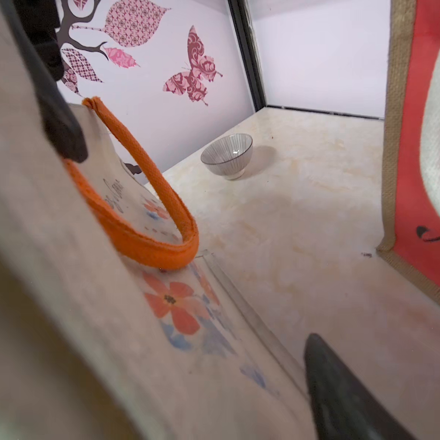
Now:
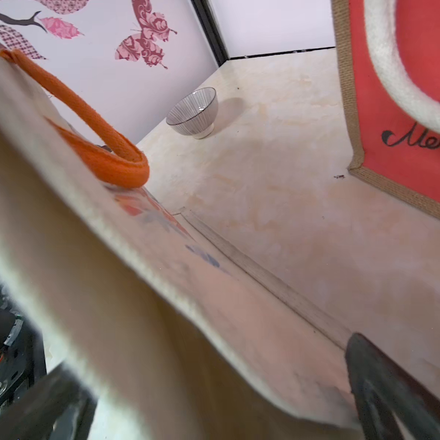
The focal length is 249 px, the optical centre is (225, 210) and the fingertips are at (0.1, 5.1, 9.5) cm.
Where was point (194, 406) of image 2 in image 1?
out of view
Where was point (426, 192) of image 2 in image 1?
out of view
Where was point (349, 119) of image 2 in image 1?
[386, 206]
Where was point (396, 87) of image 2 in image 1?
out of view
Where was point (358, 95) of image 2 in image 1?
[399, 188]
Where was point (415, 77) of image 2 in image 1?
out of view
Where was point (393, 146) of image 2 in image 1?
[427, 241]
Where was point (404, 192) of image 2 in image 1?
[433, 290]
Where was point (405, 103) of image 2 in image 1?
out of view
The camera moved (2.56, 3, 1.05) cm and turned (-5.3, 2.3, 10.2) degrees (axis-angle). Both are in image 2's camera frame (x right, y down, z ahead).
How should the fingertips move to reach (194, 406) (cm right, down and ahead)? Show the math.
Same point in image 1: out of view, so can't triangulate
Depth by eye ≈ 11.4 cm
Right of the camera ≈ -1.4 cm
Down from the camera ≈ 8.4 cm
Offset = (right, down, depth) − fingertips = (-1.4, 8.4, 11.4) − (0.1, 5.1, 9.5) = (-1.5, 3.3, 1.9) cm
If I closed now, would that point be between the fingertips? no
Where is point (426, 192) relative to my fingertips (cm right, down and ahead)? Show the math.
Same point in image 1: out of view, so can't triangulate
Depth by eye ≈ 23.4 cm
Right of the camera ≈ 19.1 cm
Down from the camera ≈ -1.5 cm
Offset = (right, down, depth) − fingertips = (19.1, -1.5, 23.4) − (0.1, 5.1, 9.5) = (19.0, -6.6, 13.9) cm
If I closed now, would that point be between the fingertips? no
